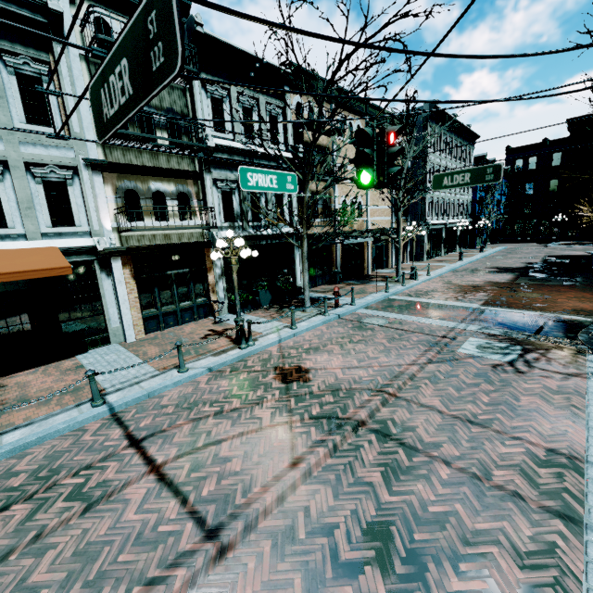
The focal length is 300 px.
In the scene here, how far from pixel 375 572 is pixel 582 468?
355 centimetres

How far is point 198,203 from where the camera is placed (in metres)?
12.6

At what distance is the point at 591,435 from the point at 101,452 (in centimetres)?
848

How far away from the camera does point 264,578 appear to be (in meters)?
3.21

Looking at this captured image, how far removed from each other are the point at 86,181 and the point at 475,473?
12520mm

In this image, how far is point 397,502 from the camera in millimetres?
3998

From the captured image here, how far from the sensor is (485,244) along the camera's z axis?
37.1 metres

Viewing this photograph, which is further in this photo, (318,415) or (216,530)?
(318,415)

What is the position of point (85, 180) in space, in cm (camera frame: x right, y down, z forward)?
(-681, -376, 958)

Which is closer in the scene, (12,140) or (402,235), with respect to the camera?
(12,140)

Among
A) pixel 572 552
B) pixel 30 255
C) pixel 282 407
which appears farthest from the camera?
pixel 30 255

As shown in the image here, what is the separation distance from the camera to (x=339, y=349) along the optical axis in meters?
9.20

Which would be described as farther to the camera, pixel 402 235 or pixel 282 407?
pixel 402 235

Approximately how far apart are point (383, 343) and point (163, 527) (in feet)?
24.2

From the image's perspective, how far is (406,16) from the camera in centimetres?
830

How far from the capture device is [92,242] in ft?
31.8

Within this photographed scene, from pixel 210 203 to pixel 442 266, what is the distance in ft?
64.9

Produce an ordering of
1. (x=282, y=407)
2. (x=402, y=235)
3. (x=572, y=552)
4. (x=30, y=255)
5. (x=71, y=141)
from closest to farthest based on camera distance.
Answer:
(x=572, y=552), (x=282, y=407), (x=30, y=255), (x=71, y=141), (x=402, y=235)

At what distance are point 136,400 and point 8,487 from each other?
7.97 ft

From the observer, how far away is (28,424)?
607cm

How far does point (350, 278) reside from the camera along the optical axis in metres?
21.5

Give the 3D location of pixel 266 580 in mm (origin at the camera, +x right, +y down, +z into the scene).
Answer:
(-325, 3061, 3195)

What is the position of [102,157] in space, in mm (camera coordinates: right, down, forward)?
(-6567, -4718, 10031)
